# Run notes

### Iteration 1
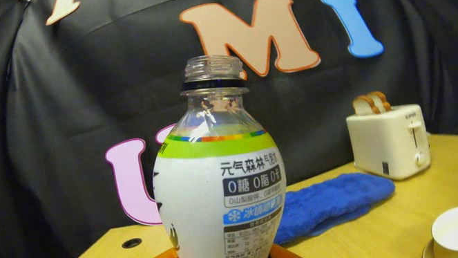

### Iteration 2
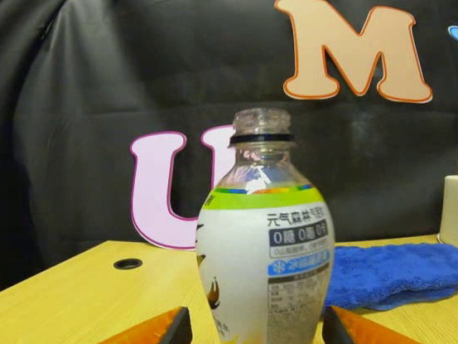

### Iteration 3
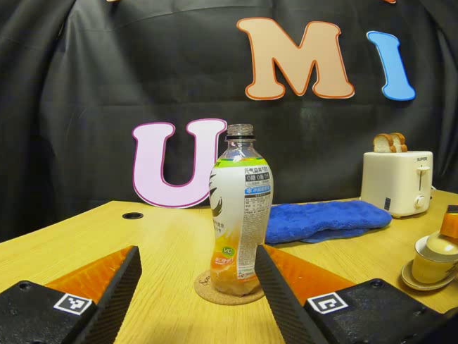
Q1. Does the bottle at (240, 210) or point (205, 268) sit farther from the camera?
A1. Probably point (205, 268).

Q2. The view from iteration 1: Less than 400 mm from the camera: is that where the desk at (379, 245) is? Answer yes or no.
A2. yes

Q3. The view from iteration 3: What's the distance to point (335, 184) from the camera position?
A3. Somewhere near 644 mm.

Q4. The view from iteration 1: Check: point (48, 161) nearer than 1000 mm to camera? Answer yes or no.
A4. yes

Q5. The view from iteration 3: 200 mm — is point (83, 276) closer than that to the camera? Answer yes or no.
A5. yes

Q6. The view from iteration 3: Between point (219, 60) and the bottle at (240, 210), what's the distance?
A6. ~564 mm

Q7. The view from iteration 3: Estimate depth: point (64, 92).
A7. I'd say 551 mm.

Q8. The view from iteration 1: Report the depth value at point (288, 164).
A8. Around 592 mm.

